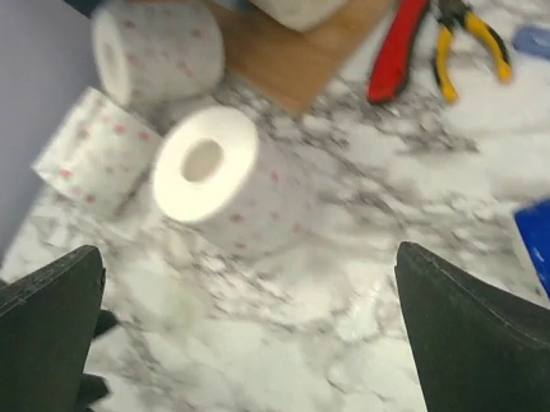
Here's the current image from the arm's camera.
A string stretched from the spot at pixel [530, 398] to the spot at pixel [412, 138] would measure 411 millimeters.
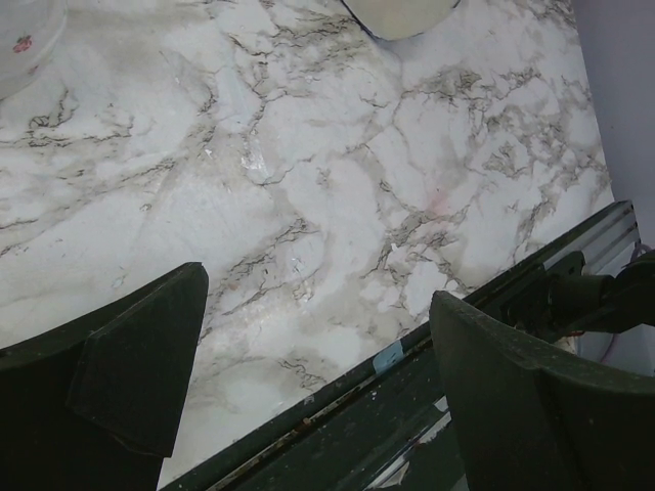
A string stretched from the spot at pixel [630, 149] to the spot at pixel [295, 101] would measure 596 millimeters.
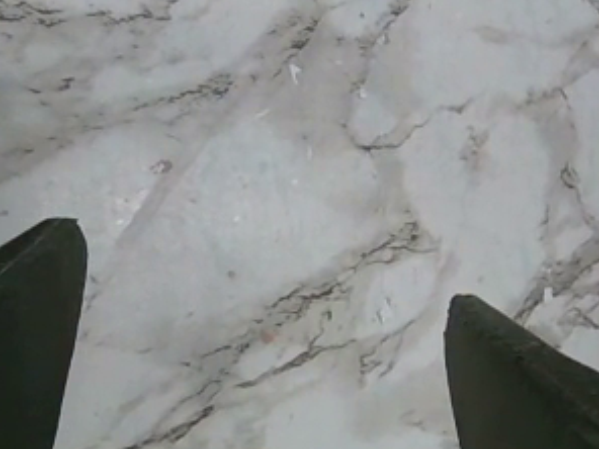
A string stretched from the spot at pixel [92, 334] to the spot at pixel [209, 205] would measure 50 millimeters.
